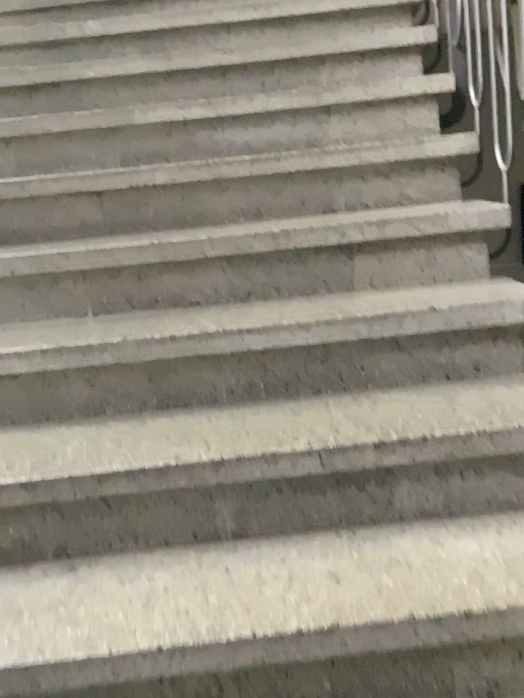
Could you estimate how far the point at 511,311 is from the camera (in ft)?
5.90

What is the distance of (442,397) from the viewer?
172cm

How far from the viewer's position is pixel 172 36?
3.17 m

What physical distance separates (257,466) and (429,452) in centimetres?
29

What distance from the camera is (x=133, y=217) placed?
90.6 inches

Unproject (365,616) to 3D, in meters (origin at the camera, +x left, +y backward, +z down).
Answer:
(-0.14, -1.27, 0.37)

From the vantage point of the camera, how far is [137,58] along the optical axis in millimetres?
3027

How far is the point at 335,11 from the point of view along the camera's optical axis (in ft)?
10.5

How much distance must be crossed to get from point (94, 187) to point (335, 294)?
2.56 ft

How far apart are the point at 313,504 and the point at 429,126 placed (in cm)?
141

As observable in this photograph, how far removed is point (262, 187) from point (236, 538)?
3.54 ft

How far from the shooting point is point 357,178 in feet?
7.70

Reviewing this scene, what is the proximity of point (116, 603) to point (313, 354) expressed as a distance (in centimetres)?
65

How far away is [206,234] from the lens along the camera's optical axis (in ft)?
6.81

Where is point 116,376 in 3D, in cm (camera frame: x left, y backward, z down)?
(29, -182, 5)

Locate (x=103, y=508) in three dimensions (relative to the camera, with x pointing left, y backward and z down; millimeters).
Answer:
(264, -1531, 267)

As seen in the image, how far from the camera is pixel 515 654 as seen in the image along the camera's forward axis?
128 centimetres

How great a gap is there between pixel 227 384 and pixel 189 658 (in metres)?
0.67
